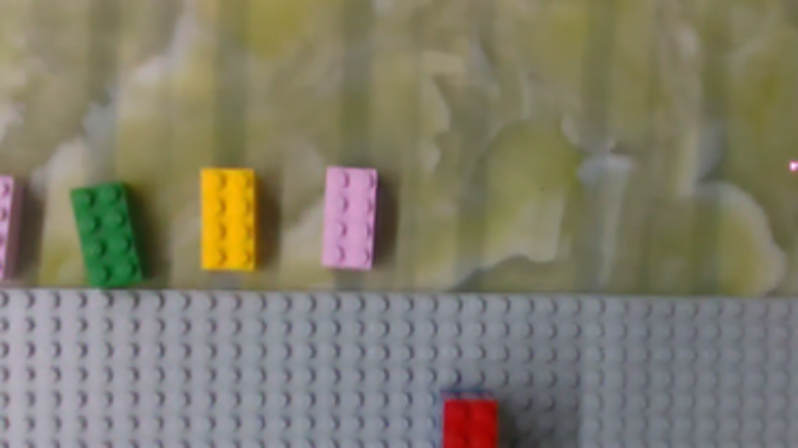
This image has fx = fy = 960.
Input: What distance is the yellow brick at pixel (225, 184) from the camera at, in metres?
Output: Roughly 0.300 metres
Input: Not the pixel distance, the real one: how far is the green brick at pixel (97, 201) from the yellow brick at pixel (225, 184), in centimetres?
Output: Roughly 3.9 centimetres
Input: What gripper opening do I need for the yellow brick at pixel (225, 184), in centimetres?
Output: Roughly 1.6 centimetres
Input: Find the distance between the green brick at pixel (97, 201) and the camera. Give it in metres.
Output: Roughly 0.298 metres
